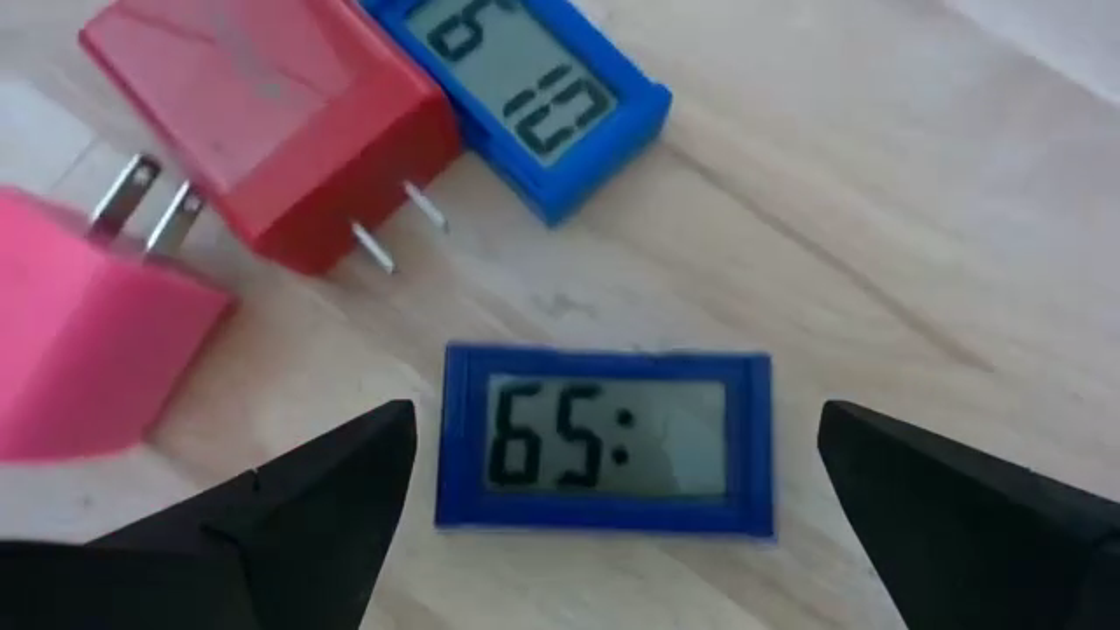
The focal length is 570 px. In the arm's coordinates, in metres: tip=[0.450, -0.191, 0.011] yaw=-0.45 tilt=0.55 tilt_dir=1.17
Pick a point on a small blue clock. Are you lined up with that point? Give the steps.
Small blue clock: pixel (609, 436)
Going straight down, the gripper lands at: (617, 419)
Gap right in the picture ≈ -0.001 m
Gap up in the picture ≈ -0.004 m
Picture right, in the arm's axes = (cos(yaw), sin(yaw)) = (cos(-0.45), sin(-0.45)) = (0.900, -0.435)
Picture up, in the arm's axes = (-sin(yaw), cos(yaw)) = (0.435, 0.900)
Move = gap right × picture right + gap up × picture up = -0.001 × (0.900, -0.435) + (-0.004) × (0.435, 0.900) = (-0.003, -0.003) m
New position = tip + move = (0.450, -0.191) + (-0.003, -0.003) = (0.447, -0.194) m
Length of the move = √((-0.003)² + (-0.003)²) = 0.004 m
Lined up (within 0.02 m)? 0.004 < 0.02, so yes
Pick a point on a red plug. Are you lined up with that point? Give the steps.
Red plug: pixel (263, 121)
Going straight down, the gripper lands at: (617, 419)
Gap right in the picture ≈ -0.060 m
Gap up in the picture ≈ 0.049 m
Picture right, in the arm's axes = (cos(yaw), sin(yaw)) = (cos(-0.45), sin(-0.45)) = (0.900, -0.435)
Picture up, in the arm's axes = (-sin(yaw), cos(yaw)) = (0.435, 0.900)
Move = gap right × picture right + gap up × picture up = -0.060 × (0.900, -0.435) + 0.049 × (0.435, 0.900) = (-0.033, 0.070) m
New position = tip + move = (0.450, -0.191) + (-0.033, 0.070) = (0.417, -0.121) m
Length of the move = √((-0.033)² + 0.070²) = 0.077 m
Lined up (within 0.02 m)? 0.077 ≥ 0.02, so no
